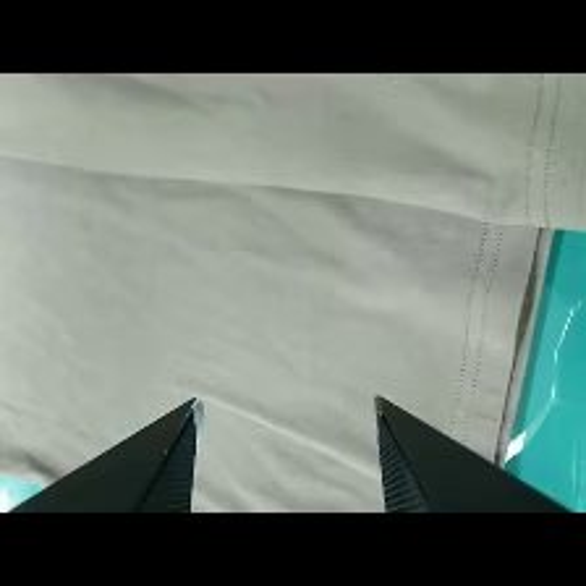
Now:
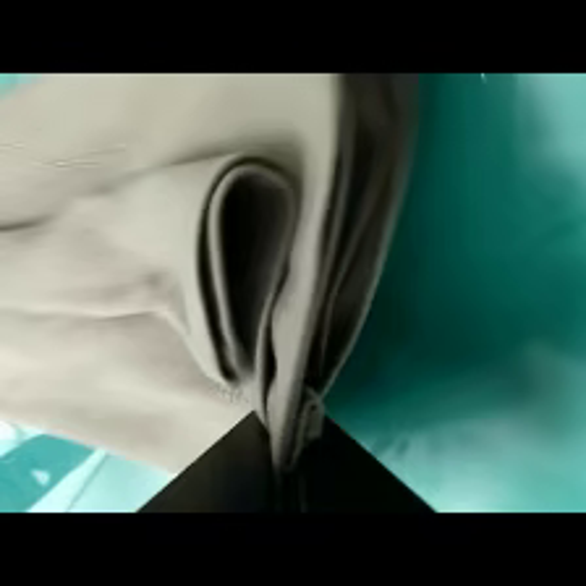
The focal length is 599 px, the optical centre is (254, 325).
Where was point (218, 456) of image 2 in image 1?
on the gripper
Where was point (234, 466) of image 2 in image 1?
on the gripper
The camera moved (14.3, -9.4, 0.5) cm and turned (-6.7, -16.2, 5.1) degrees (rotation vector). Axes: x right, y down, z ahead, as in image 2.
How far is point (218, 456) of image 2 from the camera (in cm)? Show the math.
Same point in image 1: it moves with the camera, so can't triangulate
Depth by eye ≈ 12.7 cm
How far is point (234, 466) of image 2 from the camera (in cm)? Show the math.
Same point in image 1: it moves with the camera, so can't triangulate
Depth by eye ≈ 12.2 cm
